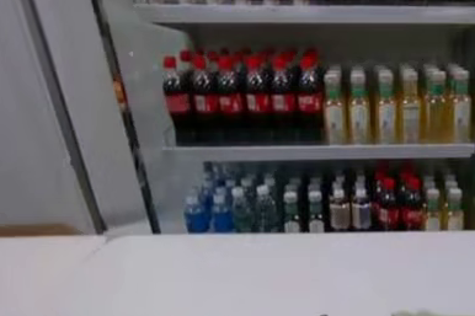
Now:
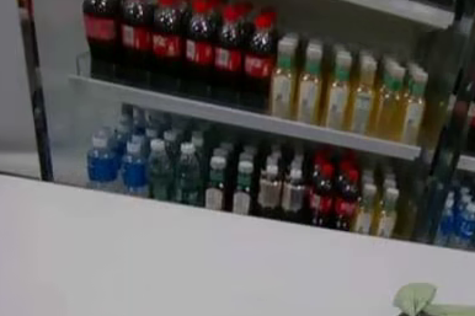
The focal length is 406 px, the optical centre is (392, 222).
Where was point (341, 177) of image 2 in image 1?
[403, 188]
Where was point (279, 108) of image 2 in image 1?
[336, 136]
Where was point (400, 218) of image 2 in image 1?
[467, 216]
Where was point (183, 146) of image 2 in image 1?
[259, 189]
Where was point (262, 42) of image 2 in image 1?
[310, 80]
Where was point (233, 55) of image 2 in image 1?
[287, 98]
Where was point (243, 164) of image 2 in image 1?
[312, 194]
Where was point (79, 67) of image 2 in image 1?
[166, 139]
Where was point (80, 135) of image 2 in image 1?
[176, 197]
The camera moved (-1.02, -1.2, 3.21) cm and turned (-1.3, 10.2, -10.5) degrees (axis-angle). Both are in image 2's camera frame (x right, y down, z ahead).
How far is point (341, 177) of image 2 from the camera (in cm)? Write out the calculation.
In image 1: (403, 188)
Lens distortion: small
Corrected for the turn = (403, 188) rotated by (1.3, -10.2, 10.5) degrees = (338, 174)
Disparity in x = 338 - 341 = -3 px, too small to triangulate
Estimated depth ≈ 119.3 cm
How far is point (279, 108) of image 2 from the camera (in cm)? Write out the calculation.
In image 1: (336, 136)
Lens distortion: small
Corrected for the turn = (336, 136) rotated by (1.3, -10.2, 10.5) degrees = (278, 107)
Disparity in x = 278 - 279 = -1 px, too small to triangulate
Estimated depth ≈ 107.5 cm
